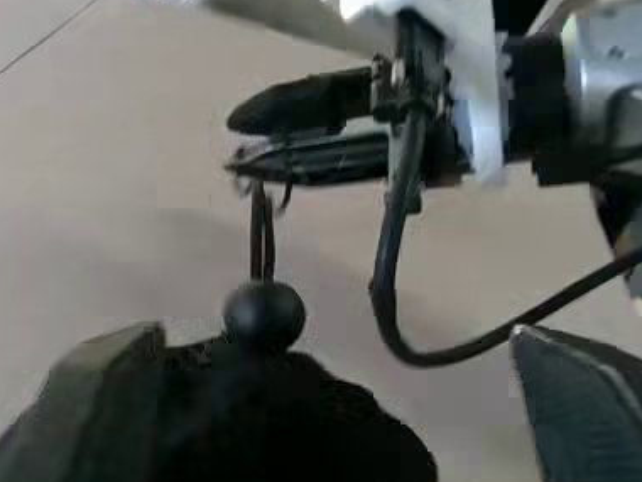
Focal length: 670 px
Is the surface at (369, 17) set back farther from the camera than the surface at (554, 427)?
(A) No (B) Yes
B
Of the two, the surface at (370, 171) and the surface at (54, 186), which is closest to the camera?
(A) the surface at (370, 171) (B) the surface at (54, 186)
A
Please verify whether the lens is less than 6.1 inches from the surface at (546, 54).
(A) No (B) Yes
A
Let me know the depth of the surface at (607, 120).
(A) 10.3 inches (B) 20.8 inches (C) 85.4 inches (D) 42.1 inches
A
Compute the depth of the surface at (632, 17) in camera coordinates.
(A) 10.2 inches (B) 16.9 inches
A
